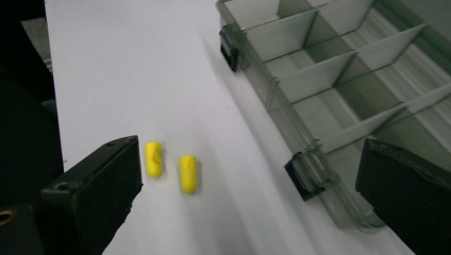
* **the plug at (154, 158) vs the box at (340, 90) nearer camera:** The plug.
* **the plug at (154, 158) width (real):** 11 mm.
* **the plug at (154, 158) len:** 25 mm.
